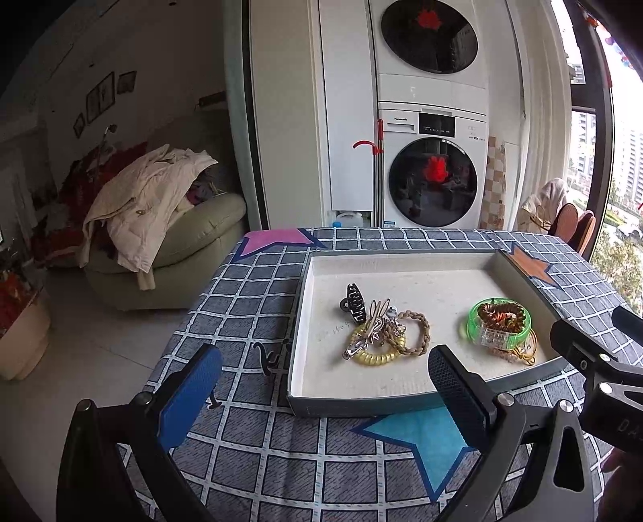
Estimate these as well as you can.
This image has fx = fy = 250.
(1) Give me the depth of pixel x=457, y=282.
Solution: That's 30.6 centimeters.
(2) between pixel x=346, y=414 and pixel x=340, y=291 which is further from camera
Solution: Pixel x=340, y=291 is further away.
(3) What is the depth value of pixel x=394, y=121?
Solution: I'd say 100.7 centimeters.
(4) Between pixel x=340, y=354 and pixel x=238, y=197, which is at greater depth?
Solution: Pixel x=238, y=197, it's more distant.
